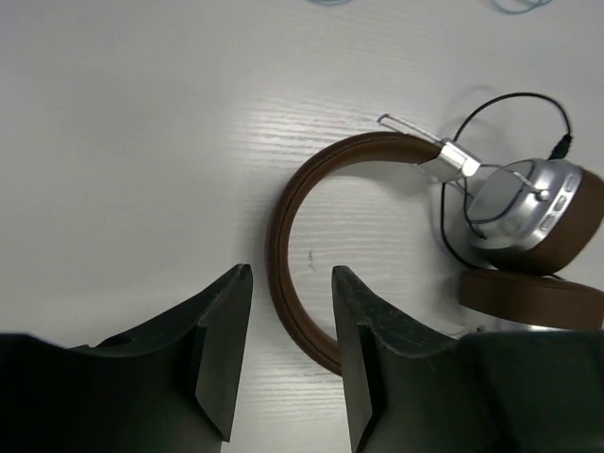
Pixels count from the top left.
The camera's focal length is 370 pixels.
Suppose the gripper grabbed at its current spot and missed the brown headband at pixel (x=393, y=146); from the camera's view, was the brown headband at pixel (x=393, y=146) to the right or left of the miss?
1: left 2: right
2
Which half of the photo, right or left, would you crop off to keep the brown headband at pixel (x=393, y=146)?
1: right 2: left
2
